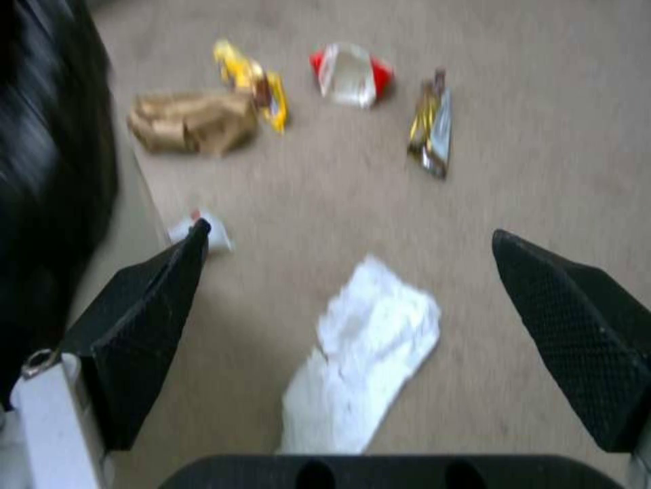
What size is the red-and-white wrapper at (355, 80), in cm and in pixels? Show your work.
True size ≈ 13.3 cm
Edge pixels: (313, 53), (379, 96)
Size in the image = √((379 − 313)² + (96 − 53)²) = 79 px
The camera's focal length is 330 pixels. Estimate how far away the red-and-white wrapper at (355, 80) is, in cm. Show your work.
Depth = focal length × true size / size in the image = 330 × 13.3 / 79 = 55.6 cm
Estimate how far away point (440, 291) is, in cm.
40.0
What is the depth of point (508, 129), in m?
0.550
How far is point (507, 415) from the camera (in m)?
0.329
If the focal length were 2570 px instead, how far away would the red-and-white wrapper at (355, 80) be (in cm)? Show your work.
Depth = focal length × true size / size in the image = 2570 × 13.3 / 79 = 432.7 cm
